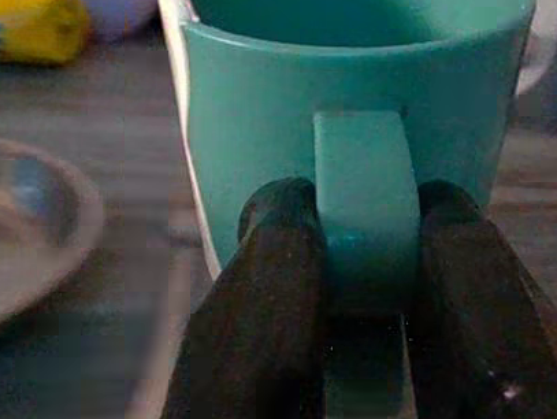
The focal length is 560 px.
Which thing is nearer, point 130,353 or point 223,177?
point 223,177

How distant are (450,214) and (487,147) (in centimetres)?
4.2

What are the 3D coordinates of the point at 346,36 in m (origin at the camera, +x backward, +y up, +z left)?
(-0.169, 0.054, -0.021)

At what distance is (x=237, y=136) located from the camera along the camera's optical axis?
10.4 centimetres

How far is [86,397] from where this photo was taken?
0.588 feet

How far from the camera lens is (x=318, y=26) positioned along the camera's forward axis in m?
0.167

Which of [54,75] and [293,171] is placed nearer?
[293,171]

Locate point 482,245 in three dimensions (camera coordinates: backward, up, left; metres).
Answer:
(-0.071, -0.005, -0.027)

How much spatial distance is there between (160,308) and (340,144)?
15.1 centimetres

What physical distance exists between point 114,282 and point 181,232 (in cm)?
4.6

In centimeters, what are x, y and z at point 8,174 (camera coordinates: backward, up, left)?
(-25.1, 1.6, 12.1)

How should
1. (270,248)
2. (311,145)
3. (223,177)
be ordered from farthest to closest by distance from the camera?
1. (223,177)
2. (311,145)
3. (270,248)

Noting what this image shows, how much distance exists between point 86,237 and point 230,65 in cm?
13.2

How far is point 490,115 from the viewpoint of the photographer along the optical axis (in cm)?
10.6

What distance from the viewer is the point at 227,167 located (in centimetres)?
11.2

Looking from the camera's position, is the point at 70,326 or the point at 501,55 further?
the point at 70,326

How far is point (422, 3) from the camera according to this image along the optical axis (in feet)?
0.511

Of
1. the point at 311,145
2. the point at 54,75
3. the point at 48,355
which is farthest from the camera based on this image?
the point at 54,75

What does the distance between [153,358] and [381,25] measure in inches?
5.29

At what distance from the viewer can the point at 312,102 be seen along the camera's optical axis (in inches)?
3.55

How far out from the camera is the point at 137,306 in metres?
0.217

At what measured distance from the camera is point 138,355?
196mm

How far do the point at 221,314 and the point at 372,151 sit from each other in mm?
35
